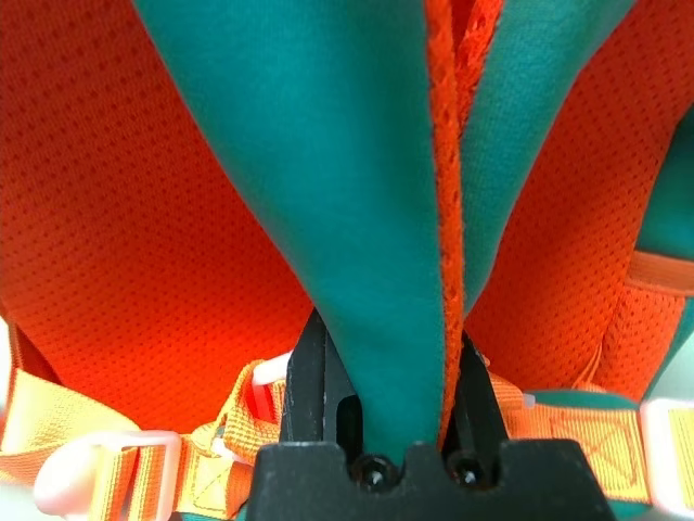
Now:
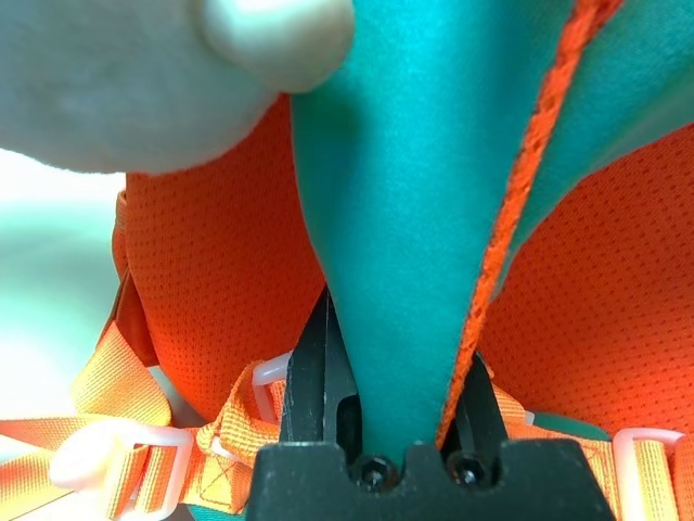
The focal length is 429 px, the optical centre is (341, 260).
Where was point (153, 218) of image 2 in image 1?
[31, 243]
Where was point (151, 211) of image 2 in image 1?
[26, 235]
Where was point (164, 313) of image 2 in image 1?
[68, 343]
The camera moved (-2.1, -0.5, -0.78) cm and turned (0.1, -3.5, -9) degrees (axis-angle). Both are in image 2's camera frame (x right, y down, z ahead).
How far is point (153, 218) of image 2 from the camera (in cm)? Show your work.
In image 1: (31, 243)
Lens distortion: small
Without the rotation = (31, 243) rotated by (-0.1, 3.5, 9) degrees = (75, 200)
Parallax in x = 75 - 153 = -78 px
Pixels from centre = 75 - 341 = -266 px
Depth = (focal length * move right - pixels from centre * move ahead) / parallax = (429 * (-2.1) - (-266) * (-0.78)) / (-78) = (-900.9 - 207.48) / (-78) = -1108.38 / (-78) = 14.2 cm
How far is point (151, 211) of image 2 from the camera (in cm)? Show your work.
In image 1: (26, 235)
Lens distortion: small
Without the rotation = (26, 235) rotated by (-0.1, 3.5, 9) degrees = (72, 192)
Parallax in x = 72 - 151 = -79 px
Pixels from centre = 72 - 341 = -269 px
Depth = (focal length * move right - pixels from centre * move ahead) / parallax = (429 * (-2.1) - (-269) * (-0.78)) / (-79) = (-900.9 - 209.82) / (-79) = -1110.72 / (-79) = 14.1 cm
